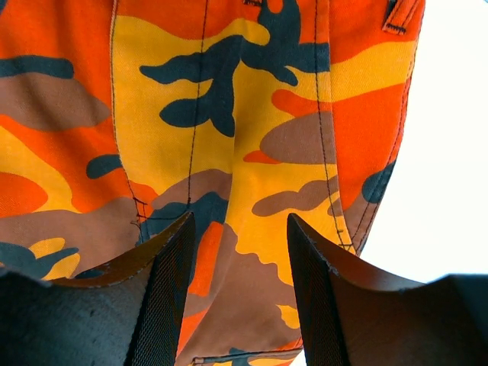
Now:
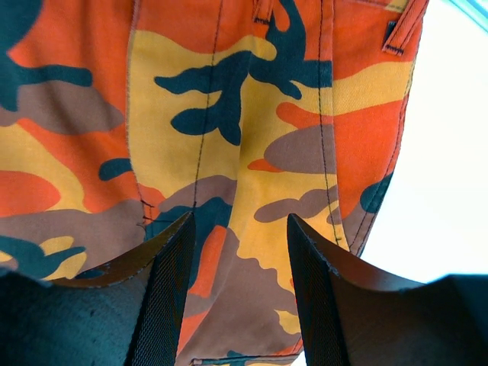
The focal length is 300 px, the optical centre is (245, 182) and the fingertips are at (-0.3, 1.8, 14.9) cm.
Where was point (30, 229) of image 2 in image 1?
[17, 232]
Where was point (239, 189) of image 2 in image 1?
[235, 183]
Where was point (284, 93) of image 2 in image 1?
[279, 79]
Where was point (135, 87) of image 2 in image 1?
[119, 78]
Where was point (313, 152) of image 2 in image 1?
[311, 141]
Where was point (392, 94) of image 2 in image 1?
[394, 77]
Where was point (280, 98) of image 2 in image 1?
[275, 85]
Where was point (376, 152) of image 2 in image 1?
[377, 140]
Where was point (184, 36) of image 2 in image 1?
[170, 21]
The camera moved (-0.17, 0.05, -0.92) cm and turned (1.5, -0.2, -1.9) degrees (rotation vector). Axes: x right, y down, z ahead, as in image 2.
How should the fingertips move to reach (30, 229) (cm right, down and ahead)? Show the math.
Same point in image 1: (17, 232)
Lens distortion: small
With the camera's turn undone = (17, 232) rotated by (-1.5, 0.2, 1.9) degrees = (16, 232)
Shift in x = 16 − 30 = -14 px
Pixels from centre = 16 − 245 = -229 px
Depth = (focal length × move right − pixels from centre × move ahead) / shift = (300 × (-0.17) − (-229) × (-0.92)) / (-14) = (-51 − 210.68) / (-14) = -261.68 / (-14) = 18.7 cm
Right of the camera ≈ -13.6 cm
Down from the camera ≈ 3.0 cm
Offset = (right, down, depth) − fingertips = (-13.6, 3.0, 18.7) − (-0.3, 1.8, 14.9) = (-13.3, 1.2, 3.8) cm
Between the fingers? no
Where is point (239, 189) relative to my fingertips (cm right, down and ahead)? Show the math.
Same point in image 1: (235, 183)
Lens distortion: small
With the camera's turn undone = (235, 183) rotated by (-1.5, 0.2, 1.9) degrees = (236, 191)
Shift in x = 236 − 239 = -3 px, too small to triangulate
Depth ≈ 20.8 cm
Right of the camera = (x − centre x) × depth / focal length = (239 − 245) × 20.8 / 300 = -0.4 cm
Down from the camera = (y − centre y) × depth / focal length = (189 − 182) × 20.8 / 300 = 0.5 cm
Offset = (right, down, depth) − fingertips = (-0.4, 0.5, 20.8) − (-0.3, 1.8, 14.9) = (-0.1, -1.3, 5.9) cm
Between the fingers? no
